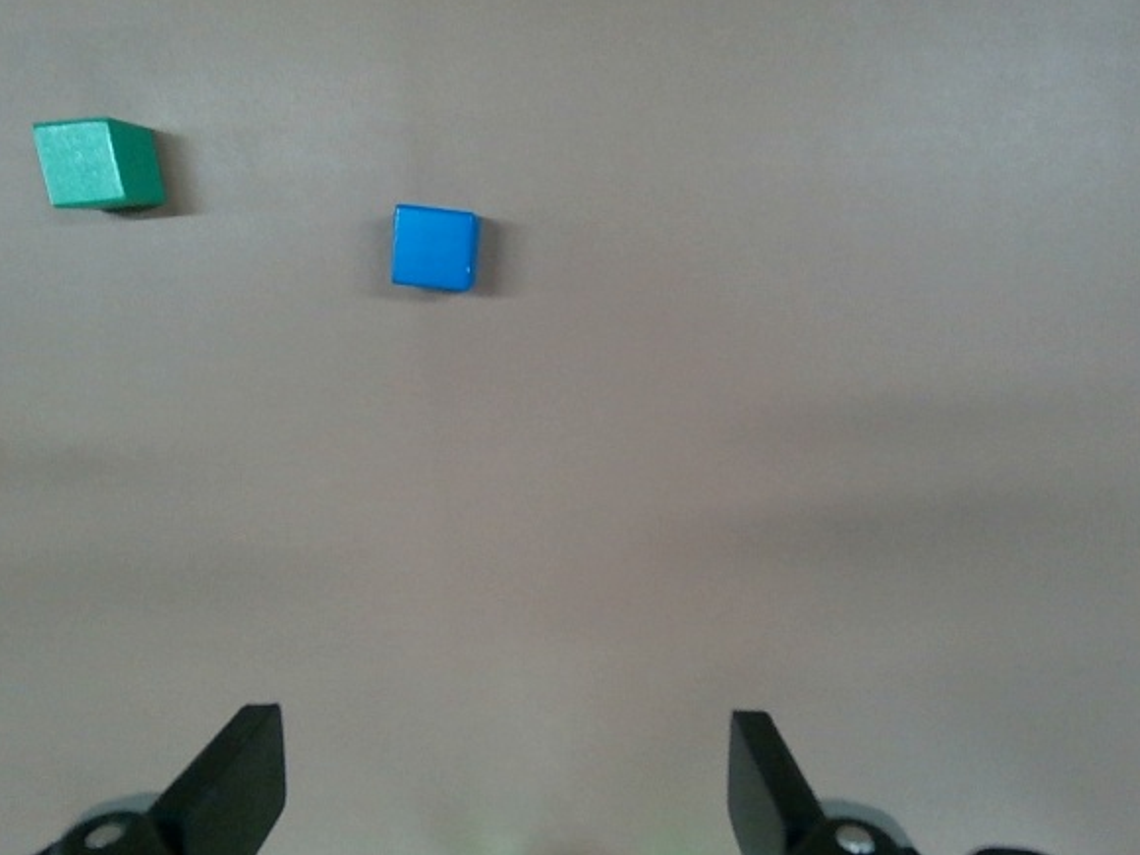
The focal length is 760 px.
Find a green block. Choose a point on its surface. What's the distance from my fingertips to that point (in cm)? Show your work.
Where the fingertips would meet: pixel (515, 728), depth: about 16.4 cm
Green block: pixel (101, 162), depth: about 48.4 cm
Forward = object depth - fingertip depth = 48.4 - 16.4 = 32.0 cm
Right of the fingertips: about -28.7 cm
Down from the fingertips: about -24.6 cm
Straight-line distance = sqrt(forward^2 + right^2 + down^2) = sqrt(32.0^2 + (-28.7)^2 + (-24.6)^2) = 49.5 cm
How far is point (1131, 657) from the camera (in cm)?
57.6
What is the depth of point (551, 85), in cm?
49.5
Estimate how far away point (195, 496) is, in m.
0.564
